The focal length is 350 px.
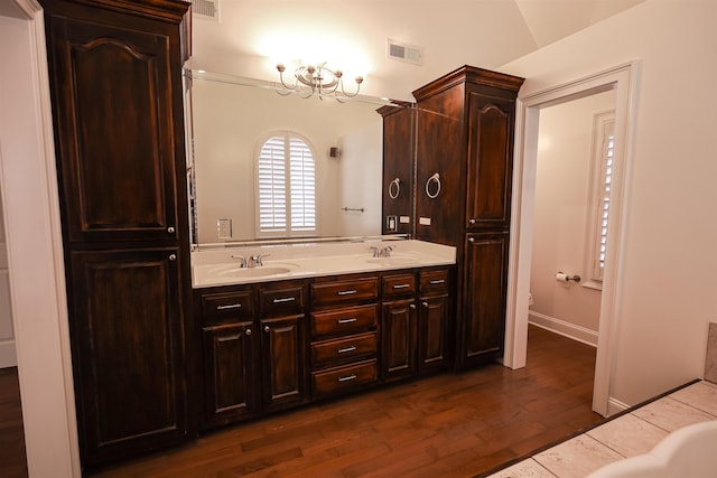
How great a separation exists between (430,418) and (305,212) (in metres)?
1.67

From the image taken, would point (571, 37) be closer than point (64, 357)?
No

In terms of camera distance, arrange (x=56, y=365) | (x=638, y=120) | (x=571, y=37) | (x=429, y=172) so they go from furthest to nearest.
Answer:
(x=429, y=172), (x=571, y=37), (x=638, y=120), (x=56, y=365)

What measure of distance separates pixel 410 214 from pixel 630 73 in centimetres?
174

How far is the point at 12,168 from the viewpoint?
1.44 m

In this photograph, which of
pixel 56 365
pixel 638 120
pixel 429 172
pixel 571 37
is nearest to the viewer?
pixel 56 365

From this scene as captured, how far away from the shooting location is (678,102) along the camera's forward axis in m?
1.83

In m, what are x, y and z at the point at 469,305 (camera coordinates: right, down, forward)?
(0.85, 0.51, 2.72)

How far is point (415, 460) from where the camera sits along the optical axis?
1844mm

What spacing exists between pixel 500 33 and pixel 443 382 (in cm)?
331

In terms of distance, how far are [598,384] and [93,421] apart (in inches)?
112

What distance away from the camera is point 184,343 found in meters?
1.85

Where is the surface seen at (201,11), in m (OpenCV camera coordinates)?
(-1.02, -1.48, 2.30)

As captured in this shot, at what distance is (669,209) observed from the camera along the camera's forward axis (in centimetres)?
188

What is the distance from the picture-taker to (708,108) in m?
1.73

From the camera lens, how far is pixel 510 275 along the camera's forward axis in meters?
2.82

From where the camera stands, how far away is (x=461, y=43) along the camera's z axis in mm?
3281

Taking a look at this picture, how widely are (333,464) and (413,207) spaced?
2.05m

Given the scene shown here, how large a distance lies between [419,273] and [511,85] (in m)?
1.58

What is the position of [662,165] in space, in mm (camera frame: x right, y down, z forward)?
(1624, -395, 1896)

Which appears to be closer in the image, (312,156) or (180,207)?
(180,207)

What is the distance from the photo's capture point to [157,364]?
1.80m

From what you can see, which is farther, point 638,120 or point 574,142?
point 574,142
